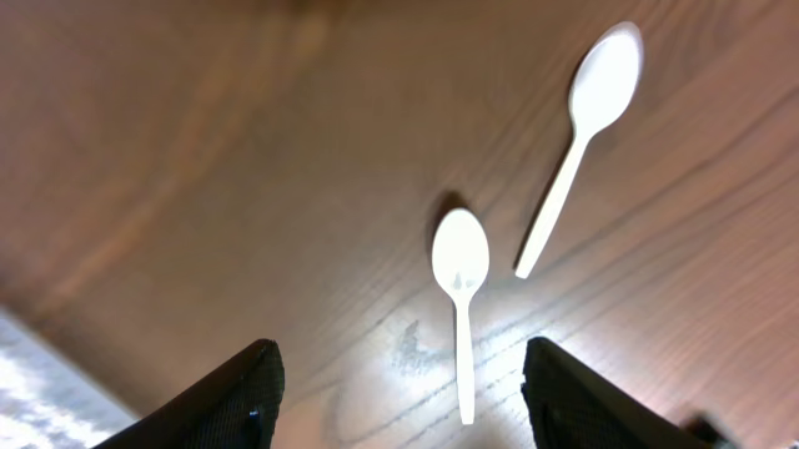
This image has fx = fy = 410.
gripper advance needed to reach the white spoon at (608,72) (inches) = 7.7
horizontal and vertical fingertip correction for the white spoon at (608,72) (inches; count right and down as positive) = [+5.2, -2.0]
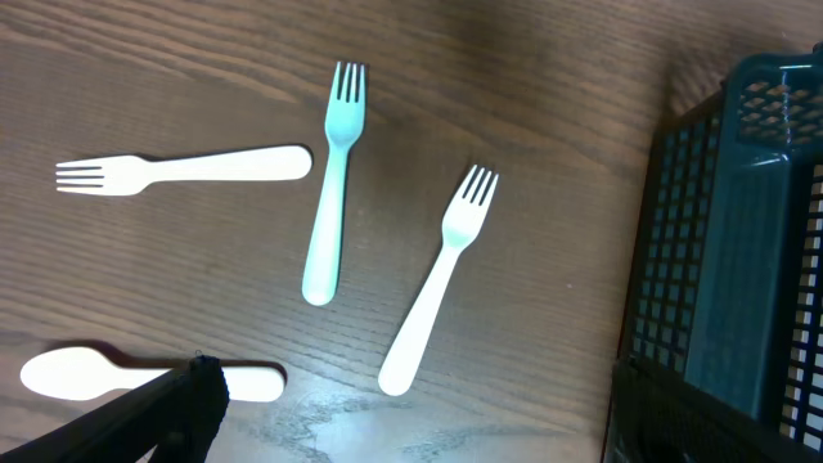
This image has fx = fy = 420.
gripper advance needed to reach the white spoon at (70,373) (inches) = 5.0
